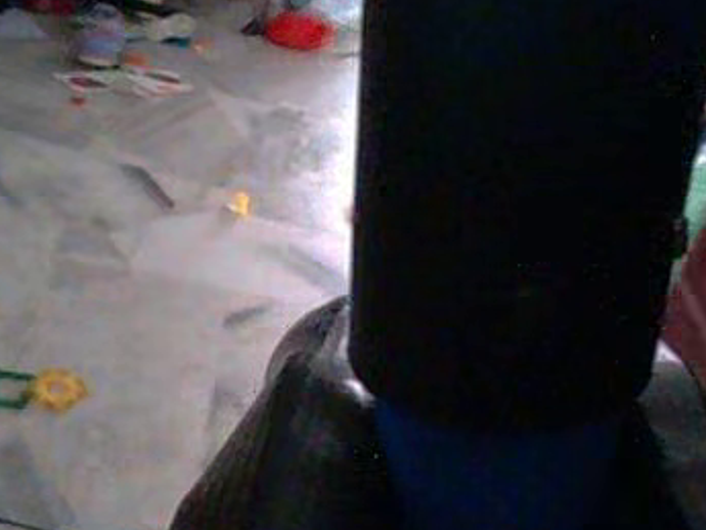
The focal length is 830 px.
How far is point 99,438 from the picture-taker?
114.7 cm

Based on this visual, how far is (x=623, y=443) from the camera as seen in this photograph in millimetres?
66

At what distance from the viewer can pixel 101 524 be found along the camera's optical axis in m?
1.028

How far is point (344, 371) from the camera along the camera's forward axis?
0.067 m

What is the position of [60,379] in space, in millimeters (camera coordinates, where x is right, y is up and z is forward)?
(-427, -169, 1232)

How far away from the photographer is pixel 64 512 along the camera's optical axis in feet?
3.386

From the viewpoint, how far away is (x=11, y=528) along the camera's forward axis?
0.996m

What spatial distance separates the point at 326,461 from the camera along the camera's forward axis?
5.9cm

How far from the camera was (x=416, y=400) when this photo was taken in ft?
0.206

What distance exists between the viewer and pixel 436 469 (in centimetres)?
6.3
